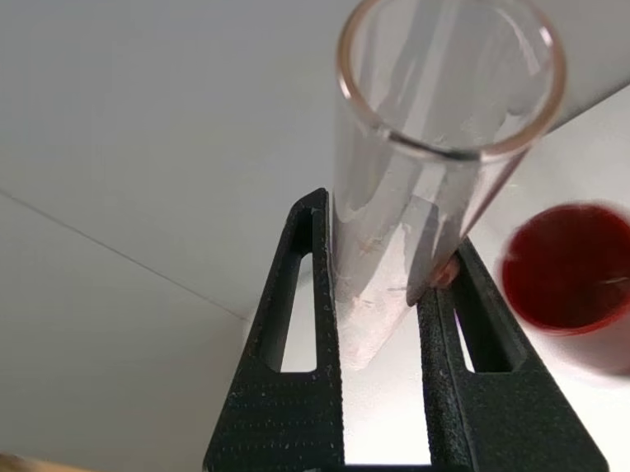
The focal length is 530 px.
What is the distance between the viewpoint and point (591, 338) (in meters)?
0.285

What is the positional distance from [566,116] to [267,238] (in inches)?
11.82

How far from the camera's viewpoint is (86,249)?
0.526 meters

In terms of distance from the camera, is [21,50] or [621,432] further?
[21,50]

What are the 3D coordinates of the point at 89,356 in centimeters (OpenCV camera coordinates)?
(-28.1, 15.0, 66.7)

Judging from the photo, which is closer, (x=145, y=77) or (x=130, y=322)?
(x=145, y=77)

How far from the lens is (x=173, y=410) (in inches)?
31.53

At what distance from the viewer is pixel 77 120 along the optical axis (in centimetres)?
41.8

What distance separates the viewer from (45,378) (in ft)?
2.234

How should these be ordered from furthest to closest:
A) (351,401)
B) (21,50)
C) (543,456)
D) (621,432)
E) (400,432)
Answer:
(351,401) → (400,432) → (21,50) → (621,432) → (543,456)

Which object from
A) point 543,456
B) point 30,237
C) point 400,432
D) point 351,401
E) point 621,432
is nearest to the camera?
point 543,456

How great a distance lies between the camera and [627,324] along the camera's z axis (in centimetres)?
28.3

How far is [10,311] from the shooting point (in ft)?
1.922

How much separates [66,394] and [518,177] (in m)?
0.631

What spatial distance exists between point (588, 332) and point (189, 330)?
18.87 inches

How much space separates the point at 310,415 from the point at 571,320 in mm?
333

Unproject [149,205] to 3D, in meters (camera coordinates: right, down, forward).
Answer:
(-0.152, -0.028, 0.490)

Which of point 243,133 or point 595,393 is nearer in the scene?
point 595,393

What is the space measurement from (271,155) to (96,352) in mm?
379

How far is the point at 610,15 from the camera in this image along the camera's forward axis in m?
0.390

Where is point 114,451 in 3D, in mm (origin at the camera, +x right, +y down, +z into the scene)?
(-321, 346, 858)

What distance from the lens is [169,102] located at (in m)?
0.413

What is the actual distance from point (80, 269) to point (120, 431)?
38.1cm
